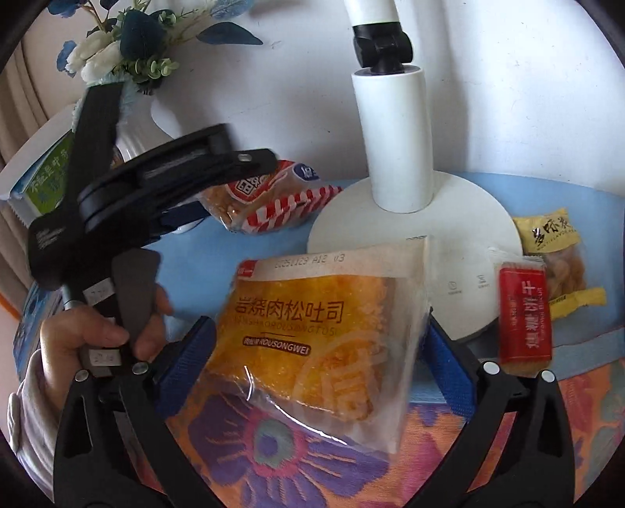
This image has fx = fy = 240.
Depth reading at the spot at (x=156, y=81)?
1: 11.2 cm
2: 17.8 cm
-> 2
Depth comparison between the spot at (x=406, y=113) and the spot at (x=416, y=423): which is farther?
1: the spot at (x=406, y=113)
2: the spot at (x=416, y=423)
-> 1
Which one's further back, the spot at (x=393, y=410) or the spot at (x=182, y=188)?
1: the spot at (x=393, y=410)
2: the spot at (x=182, y=188)
-> 2
Give me the range from the camera to the spot at (x=411, y=76).
1: 5.1 cm
2: 10.0 cm
3: 19.5 cm
4: 2.6 cm
-> 2
How far away from the viewer does the spot at (x=288, y=449) sit?
1: 9.7 cm
2: 6.3 cm
-> 1
Find the real distance, not the image one, between the spot at (x=416, y=423) and the spot at (x=406, y=113).
1: 16.7 cm
2: 5.7 cm
3: 9.8 cm
4: 3.4 cm
-> 1
Straight-line distance, the spot at (x=411, y=76) to the spot at (x=288, y=449)?
1: 21.5 cm
2: 46.3 cm
-> 1
